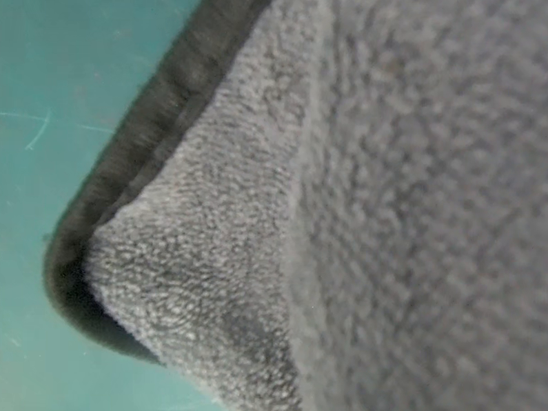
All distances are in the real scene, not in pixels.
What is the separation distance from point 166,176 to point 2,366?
0.151m

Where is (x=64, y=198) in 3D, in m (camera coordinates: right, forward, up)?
(-0.058, 0.158, 0.001)

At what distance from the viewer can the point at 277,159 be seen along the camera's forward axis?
0.091 metres

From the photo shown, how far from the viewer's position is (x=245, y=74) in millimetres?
94

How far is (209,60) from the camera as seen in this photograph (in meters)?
0.098

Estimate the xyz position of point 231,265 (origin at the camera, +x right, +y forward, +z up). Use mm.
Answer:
(-7, 99, -12)

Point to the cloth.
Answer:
(526, 178)

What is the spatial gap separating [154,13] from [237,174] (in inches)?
1.83

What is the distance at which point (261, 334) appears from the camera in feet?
0.321

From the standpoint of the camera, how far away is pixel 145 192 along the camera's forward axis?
0.358ft

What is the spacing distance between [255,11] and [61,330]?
140 millimetres

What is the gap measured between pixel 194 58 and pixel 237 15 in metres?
0.012

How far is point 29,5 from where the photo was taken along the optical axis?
13.8cm

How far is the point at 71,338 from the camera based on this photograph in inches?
7.31

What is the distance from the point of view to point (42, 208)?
0.540ft
